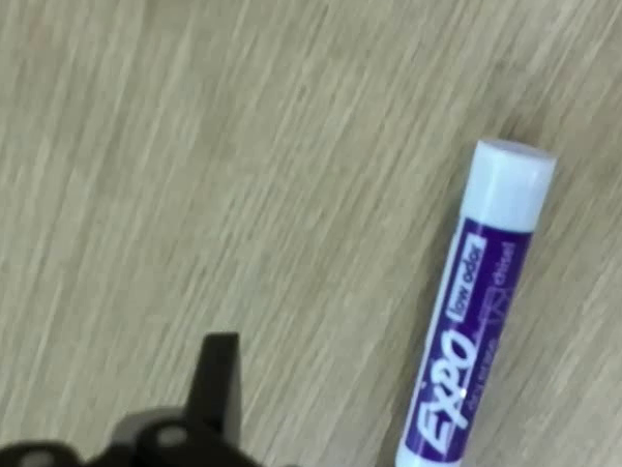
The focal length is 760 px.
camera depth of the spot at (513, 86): 18.4 cm
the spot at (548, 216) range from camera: 19.4 cm
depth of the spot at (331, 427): 20.9 cm
